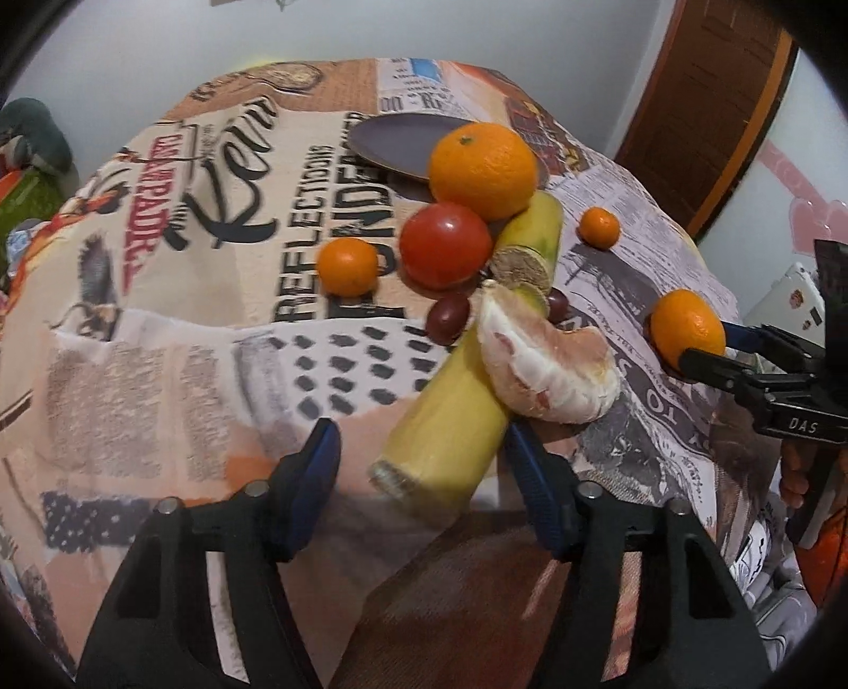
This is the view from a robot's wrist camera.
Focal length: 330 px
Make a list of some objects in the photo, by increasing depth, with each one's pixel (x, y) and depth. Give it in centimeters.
yellow sugarcane piece: [433, 461]; 9.4 cm
peeled citrus segment: [538, 370]; 9.6 cm
yellow sugarcane piece: [526, 250]; 15.1 cm
dark red grape: [447, 318]; 15.1 cm
red tomato: [442, 245]; 15.7 cm
dark red grape: [558, 304]; 17.2 cm
gray plate: [402, 143]; 27.7 cm

